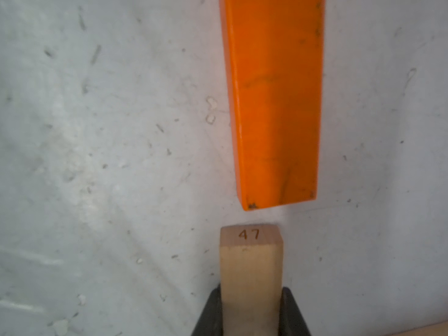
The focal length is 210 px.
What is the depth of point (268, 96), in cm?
6.2
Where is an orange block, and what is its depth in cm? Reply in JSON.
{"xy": [272, 31], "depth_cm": 5.8}
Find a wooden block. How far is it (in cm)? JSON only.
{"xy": [251, 244], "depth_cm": 7.6}
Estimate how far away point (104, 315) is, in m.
0.09
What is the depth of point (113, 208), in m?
0.07
